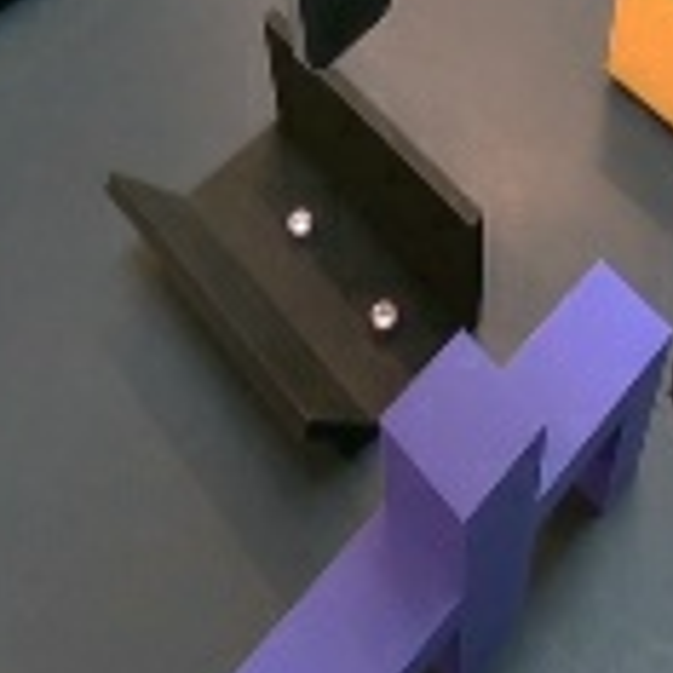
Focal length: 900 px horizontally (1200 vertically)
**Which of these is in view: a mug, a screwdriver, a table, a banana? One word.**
Table

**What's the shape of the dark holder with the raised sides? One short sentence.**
It's an open channel with a flat base and a raised wall along each of two opposite sides.

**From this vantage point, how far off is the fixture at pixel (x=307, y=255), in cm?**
I'd estimate 37.3 cm.

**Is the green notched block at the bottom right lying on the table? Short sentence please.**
The notched block at the bottom right is purple, not green.

